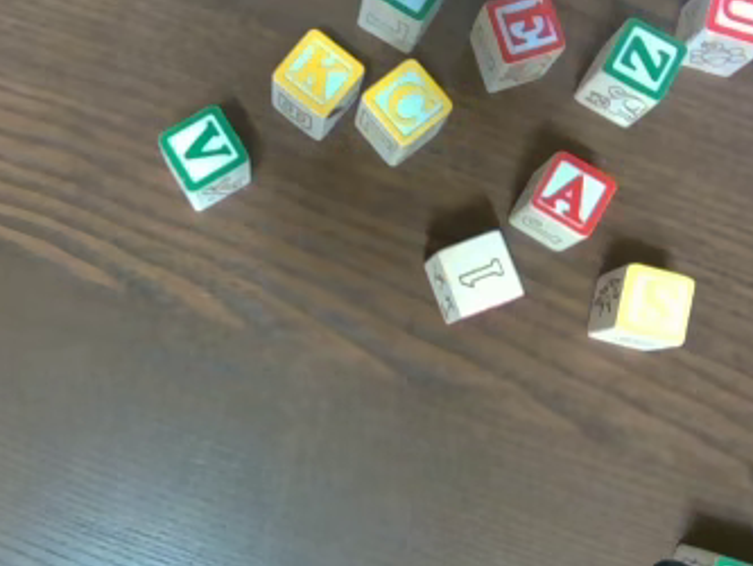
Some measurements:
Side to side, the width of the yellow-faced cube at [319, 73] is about 0.03 meters.
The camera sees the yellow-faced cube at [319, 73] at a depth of 0.32 meters.
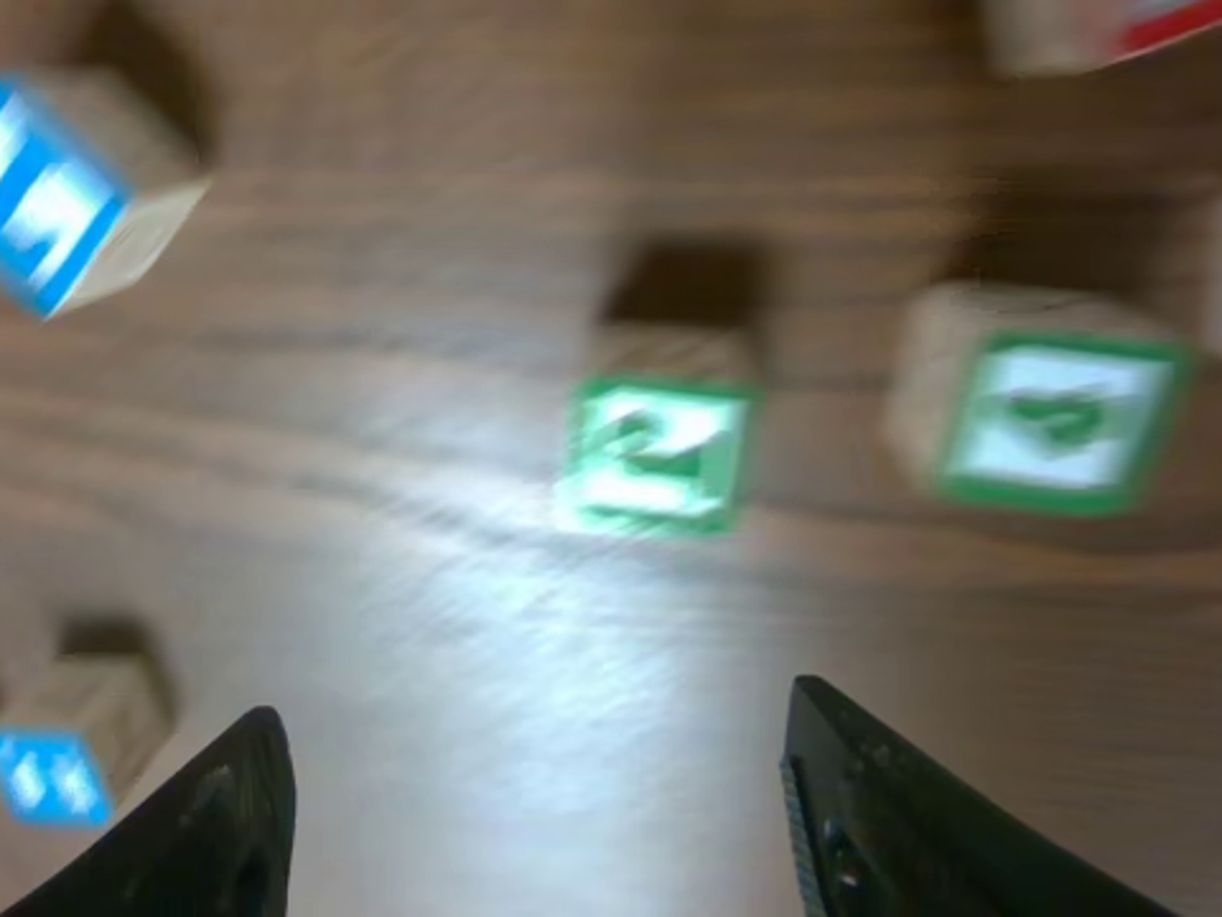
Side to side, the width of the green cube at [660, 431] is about 0.03 meters.
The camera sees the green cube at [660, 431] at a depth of 0.14 meters.
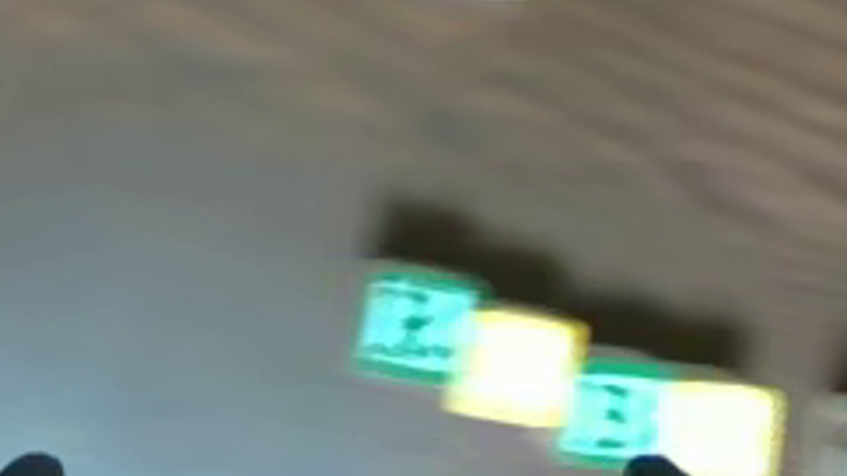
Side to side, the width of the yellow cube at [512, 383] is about 0.03 meters.
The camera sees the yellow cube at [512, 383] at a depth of 0.32 meters.
